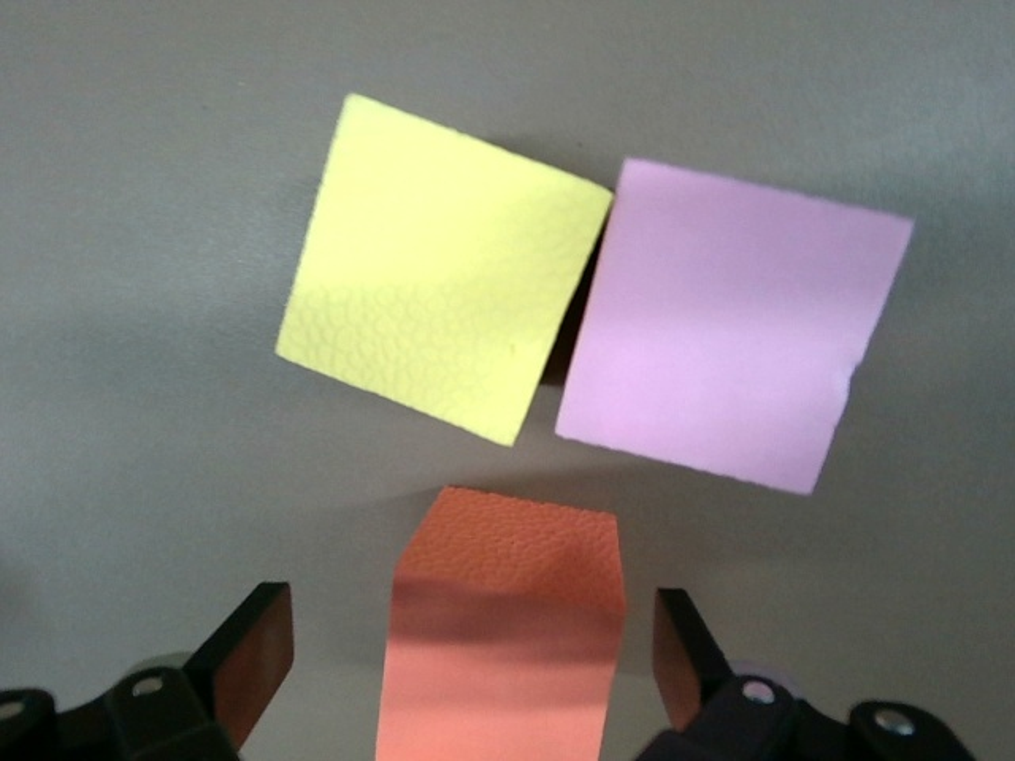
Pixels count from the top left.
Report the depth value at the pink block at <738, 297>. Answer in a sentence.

The pink block at <738, 297> lies at roughly 131 millimeters from the camera.

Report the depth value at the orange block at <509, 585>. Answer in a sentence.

The orange block at <509, 585> lies at roughly 155 millimeters from the camera.

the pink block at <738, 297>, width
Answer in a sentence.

Measured across, the pink block at <738, 297> comes to 59 millimeters.

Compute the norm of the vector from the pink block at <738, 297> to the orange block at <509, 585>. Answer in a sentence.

The distance from the pink block at <738, 297> to the orange block at <509, 585> is 88 millimeters.

